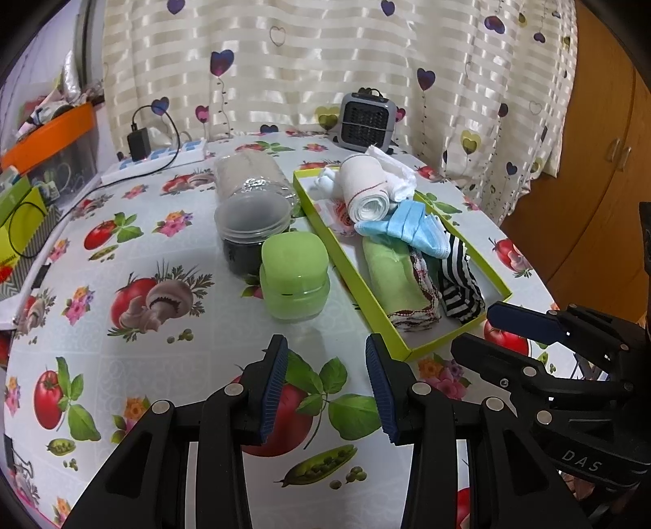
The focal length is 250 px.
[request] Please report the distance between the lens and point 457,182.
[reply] 73 centimeters
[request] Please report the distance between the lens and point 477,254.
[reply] 25 centimeters
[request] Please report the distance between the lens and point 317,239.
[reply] 19 centimeters
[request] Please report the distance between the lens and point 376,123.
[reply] 45 centimeters
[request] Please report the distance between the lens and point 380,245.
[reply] 24 centimeters
